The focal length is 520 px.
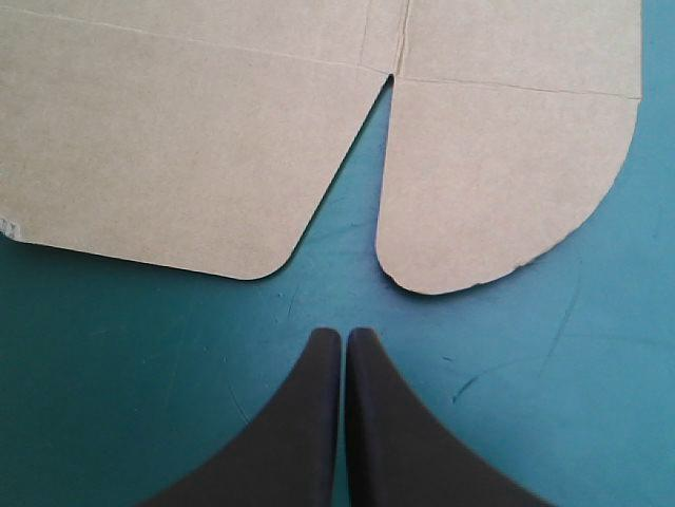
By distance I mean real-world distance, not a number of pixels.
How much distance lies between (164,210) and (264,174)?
3.9cm

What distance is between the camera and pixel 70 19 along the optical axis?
0.713 ft

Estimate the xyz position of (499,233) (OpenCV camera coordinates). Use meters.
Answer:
(0.055, 0.002, 0.177)

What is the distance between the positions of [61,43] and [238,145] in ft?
0.294

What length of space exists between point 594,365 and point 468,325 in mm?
39

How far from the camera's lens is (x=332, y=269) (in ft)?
0.600

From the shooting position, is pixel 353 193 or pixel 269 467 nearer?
pixel 269 467

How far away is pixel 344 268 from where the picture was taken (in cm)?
18.2

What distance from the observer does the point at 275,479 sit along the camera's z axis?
0.210 feet

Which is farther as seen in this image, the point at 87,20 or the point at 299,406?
the point at 87,20

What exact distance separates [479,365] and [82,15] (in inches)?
8.12

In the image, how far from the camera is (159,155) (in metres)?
0.197

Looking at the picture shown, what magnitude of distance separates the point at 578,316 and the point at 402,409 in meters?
0.108

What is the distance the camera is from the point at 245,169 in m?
0.193

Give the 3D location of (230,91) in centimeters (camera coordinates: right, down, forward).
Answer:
(-4.1, -5.3, 20.2)

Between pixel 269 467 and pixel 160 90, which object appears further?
pixel 160 90

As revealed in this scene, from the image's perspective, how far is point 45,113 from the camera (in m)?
0.207

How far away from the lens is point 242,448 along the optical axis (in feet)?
0.236

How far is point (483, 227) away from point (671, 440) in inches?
3.30

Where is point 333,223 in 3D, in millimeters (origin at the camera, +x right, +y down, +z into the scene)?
(-1, -2, 186)

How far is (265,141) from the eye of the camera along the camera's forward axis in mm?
195
